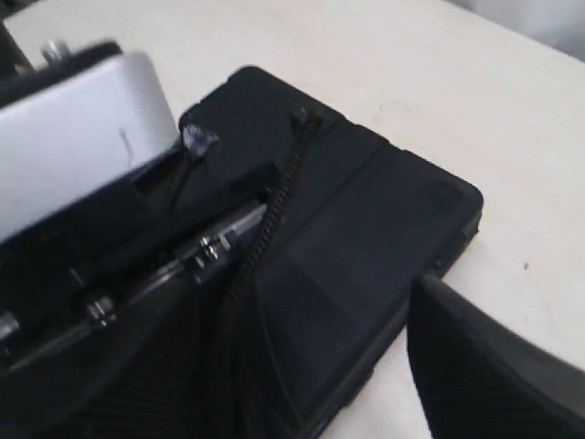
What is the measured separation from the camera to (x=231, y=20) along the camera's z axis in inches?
18.87

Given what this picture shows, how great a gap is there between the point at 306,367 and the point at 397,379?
77 mm

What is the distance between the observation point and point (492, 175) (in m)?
0.344

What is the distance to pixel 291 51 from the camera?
17.48 inches

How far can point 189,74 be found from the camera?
440 millimetres

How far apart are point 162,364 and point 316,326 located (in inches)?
6.06

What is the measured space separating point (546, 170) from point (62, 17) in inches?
20.21

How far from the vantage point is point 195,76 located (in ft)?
1.437

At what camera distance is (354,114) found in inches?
15.39

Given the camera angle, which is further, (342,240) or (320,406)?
(342,240)

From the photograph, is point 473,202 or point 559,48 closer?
point 473,202

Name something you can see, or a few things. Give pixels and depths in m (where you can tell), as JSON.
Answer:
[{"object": "strand", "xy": [274, 206]}, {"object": "ribbed lid", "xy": [366, 229], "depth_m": 0.266}]

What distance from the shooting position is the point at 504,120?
372 millimetres

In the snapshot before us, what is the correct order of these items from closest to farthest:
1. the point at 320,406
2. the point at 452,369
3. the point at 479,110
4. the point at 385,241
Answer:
the point at 452,369 → the point at 320,406 → the point at 385,241 → the point at 479,110

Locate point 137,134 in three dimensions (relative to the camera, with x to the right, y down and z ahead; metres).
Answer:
(-0.030, -0.013, 0.088)

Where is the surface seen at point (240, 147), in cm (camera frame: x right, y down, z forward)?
(-3.5, -3.7, 31.5)

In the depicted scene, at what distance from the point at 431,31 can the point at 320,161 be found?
22.8 centimetres

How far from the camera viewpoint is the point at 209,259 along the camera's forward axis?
0.453 ft
